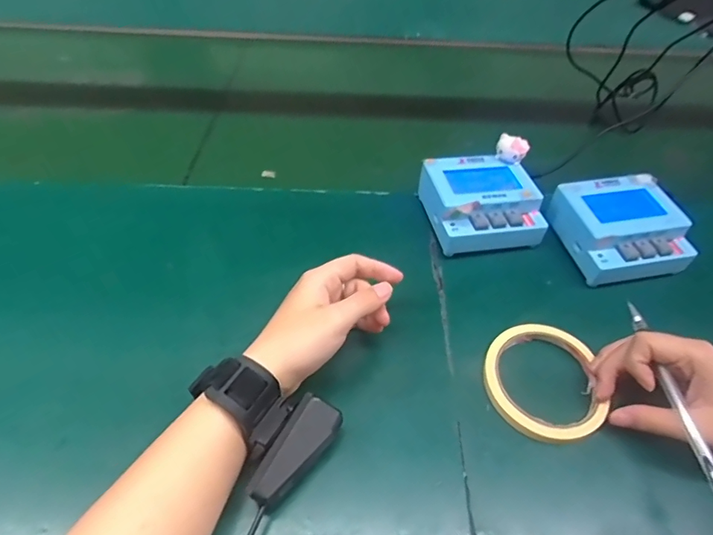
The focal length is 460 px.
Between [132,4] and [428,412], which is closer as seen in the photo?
[428,412]

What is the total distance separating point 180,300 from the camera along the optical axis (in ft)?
2.241

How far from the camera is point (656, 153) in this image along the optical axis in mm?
624

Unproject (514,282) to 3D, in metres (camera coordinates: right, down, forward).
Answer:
(0.149, 0.015, 0.428)

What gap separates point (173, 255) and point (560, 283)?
483 millimetres

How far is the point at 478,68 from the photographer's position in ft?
3.311

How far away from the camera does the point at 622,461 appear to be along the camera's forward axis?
31.8cm

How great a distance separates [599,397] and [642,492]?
67 millimetres

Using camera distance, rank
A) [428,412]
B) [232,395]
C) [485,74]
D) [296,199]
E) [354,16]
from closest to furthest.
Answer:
1. [232,395]
2. [428,412]
3. [296,199]
4. [485,74]
5. [354,16]

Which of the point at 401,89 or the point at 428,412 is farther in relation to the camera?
the point at 401,89

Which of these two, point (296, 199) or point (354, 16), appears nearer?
point (296, 199)

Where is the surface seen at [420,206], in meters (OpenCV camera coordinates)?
(0.069, -0.064, 0.487)

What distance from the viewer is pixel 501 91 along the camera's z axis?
99.9cm

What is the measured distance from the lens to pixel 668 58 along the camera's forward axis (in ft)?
2.642

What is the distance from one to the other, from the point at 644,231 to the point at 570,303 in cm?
9.3

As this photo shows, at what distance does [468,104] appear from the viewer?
0.642 m

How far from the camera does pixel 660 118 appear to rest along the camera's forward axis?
0.607m

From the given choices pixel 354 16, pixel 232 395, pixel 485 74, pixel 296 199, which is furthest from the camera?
pixel 354 16

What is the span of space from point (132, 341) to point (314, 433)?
525 mm

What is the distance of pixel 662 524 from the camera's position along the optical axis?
0.989ft

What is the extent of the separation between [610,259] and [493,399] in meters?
0.173

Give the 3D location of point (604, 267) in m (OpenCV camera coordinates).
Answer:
(0.221, 0.001, 0.400)
